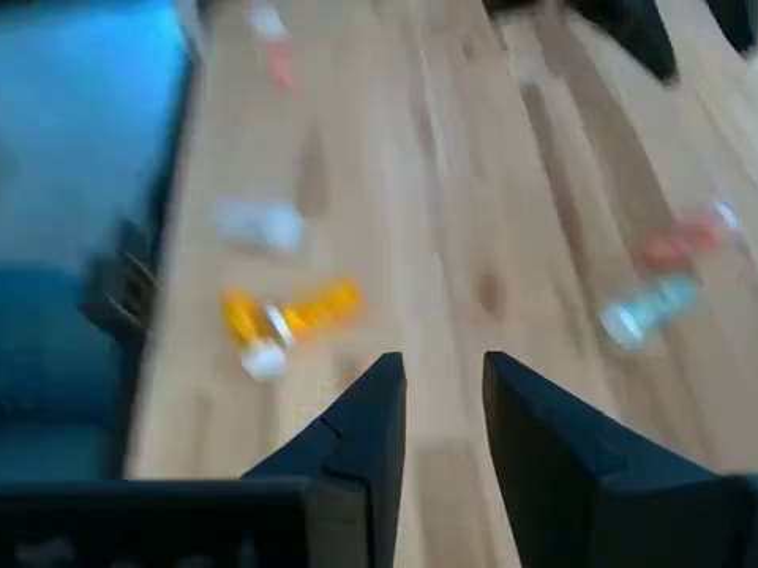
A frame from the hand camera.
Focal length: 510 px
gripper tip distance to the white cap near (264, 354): 26.6 cm.
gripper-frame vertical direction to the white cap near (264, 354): Down.
